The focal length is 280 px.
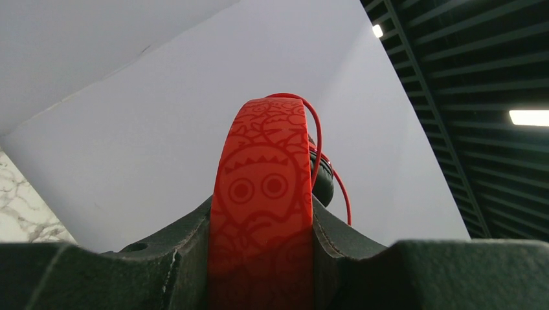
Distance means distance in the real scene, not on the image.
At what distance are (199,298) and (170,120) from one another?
69.4 cm

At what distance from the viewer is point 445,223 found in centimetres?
83.0

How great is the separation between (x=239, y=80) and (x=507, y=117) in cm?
204.3

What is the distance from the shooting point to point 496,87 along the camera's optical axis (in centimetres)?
180.5

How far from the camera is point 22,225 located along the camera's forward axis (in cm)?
58.7

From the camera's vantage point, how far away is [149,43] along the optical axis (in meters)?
0.648

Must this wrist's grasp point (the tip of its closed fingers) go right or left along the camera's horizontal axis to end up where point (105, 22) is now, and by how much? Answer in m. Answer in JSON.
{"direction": "left", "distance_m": 0.290}

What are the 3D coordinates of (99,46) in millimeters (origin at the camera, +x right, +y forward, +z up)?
(-349, 544, 219)

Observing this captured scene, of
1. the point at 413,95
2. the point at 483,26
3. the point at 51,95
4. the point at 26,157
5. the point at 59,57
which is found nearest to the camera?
the point at 59,57

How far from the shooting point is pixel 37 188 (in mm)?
678

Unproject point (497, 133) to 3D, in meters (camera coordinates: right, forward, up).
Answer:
(1.616, 2.034, 0.183)

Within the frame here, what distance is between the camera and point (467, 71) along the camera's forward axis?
1943 millimetres

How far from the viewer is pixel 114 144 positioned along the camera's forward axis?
2.334ft

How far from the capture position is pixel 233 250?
0.093 metres

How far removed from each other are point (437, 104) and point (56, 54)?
2637 millimetres

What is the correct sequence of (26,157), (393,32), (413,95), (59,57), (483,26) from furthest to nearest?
1. (413,95)
2. (393,32)
3. (483,26)
4. (26,157)
5. (59,57)

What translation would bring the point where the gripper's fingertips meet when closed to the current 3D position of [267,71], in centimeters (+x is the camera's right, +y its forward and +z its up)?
(-1.9, 56.5, 24.0)

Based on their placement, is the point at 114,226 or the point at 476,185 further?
the point at 476,185

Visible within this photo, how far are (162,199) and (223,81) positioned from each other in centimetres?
35.3

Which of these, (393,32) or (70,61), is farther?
(393,32)

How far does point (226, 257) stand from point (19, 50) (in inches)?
21.30

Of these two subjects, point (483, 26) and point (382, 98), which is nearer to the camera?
point (382, 98)

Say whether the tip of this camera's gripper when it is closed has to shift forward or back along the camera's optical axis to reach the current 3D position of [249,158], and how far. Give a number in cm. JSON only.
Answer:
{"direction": "back", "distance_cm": 4.4}

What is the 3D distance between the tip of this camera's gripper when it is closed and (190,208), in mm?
660

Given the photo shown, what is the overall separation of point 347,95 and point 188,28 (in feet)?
1.428

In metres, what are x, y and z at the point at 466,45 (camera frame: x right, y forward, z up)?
(1.268, 1.858, 0.757)

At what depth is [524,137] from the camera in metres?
1.859
